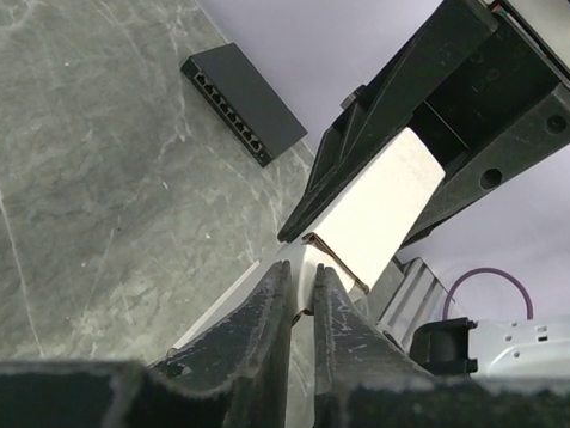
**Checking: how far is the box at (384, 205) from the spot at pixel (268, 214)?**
Approx. 45 cm

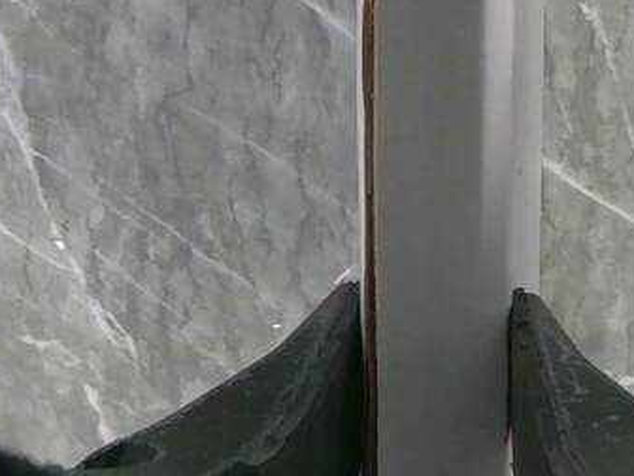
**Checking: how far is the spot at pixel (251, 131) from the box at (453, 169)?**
Approx. 11 cm

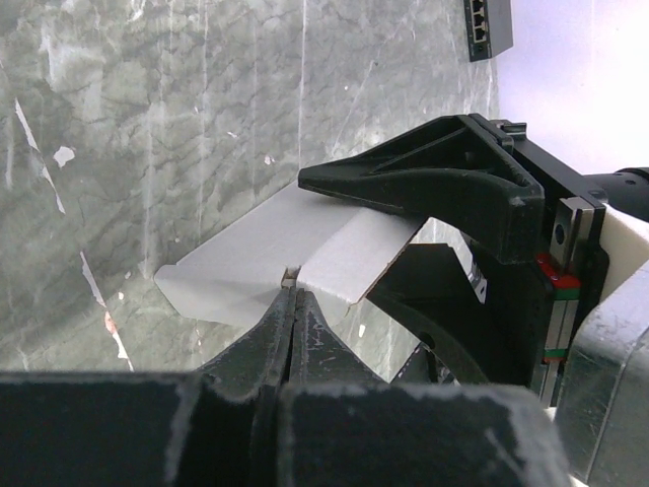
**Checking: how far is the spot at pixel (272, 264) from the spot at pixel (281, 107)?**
Approx. 13 cm

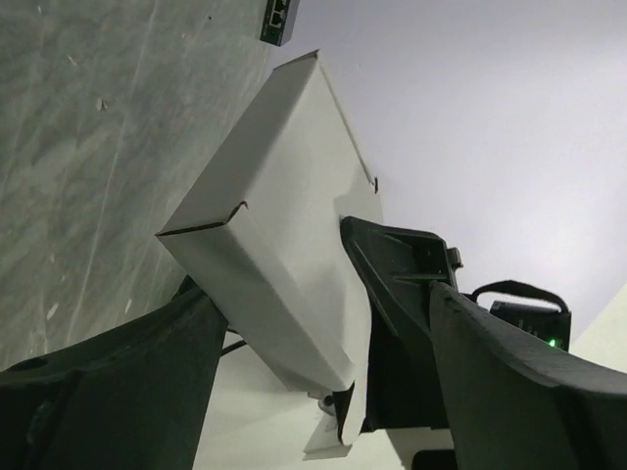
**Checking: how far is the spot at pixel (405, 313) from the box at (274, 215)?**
Approx. 10 cm

